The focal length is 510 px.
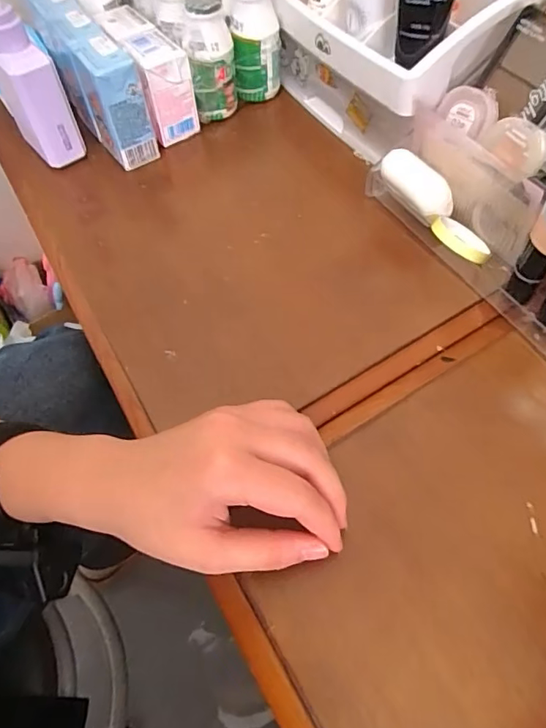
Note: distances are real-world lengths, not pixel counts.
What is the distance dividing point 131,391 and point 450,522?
19.9cm

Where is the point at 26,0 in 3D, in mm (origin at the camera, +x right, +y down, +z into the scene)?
(-209, -308, 408)

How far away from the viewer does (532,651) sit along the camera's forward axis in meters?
0.247

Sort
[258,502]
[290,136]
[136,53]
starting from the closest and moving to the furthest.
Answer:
[258,502]
[136,53]
[290,136]

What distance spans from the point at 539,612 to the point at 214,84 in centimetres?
43.2

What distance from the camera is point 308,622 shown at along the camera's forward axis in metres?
0.255

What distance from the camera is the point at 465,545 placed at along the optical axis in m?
0.269

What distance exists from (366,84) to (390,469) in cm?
28.1

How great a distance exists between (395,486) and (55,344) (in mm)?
263

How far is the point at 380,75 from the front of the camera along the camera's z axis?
0.351 m

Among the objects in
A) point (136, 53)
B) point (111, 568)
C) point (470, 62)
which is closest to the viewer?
point (470, 62)

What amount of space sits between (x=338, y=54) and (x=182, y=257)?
0.649 ft

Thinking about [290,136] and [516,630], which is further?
[290,136]

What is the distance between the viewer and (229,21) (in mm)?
409

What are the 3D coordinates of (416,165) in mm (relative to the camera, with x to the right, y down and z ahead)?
(99, -138, 347)

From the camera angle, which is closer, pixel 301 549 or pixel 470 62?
pixel 301 549

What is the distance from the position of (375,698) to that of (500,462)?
135mm

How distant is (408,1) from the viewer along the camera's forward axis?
0.313 meters

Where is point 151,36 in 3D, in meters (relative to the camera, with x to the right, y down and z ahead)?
(-0.099, -0.266, 0.394)

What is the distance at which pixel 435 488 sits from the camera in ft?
0.924

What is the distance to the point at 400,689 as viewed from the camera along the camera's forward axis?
0.793ft

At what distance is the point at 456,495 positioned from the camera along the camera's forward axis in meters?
0.281

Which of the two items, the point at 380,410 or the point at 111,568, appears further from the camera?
the point at 111,568
